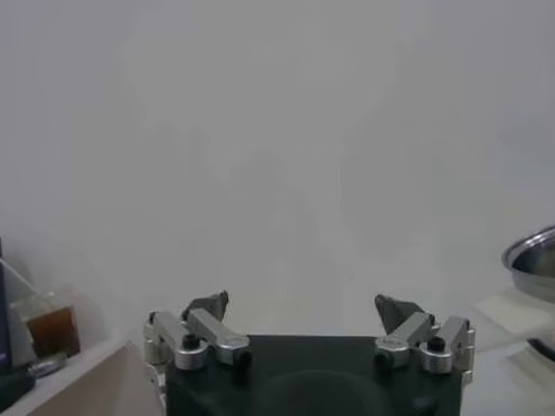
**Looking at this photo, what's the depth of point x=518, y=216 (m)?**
0.598m

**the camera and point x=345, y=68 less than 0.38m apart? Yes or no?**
no

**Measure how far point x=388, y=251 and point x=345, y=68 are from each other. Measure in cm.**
32.0cm

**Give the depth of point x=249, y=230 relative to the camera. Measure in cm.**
66.5cm

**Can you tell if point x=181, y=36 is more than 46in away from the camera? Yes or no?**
no

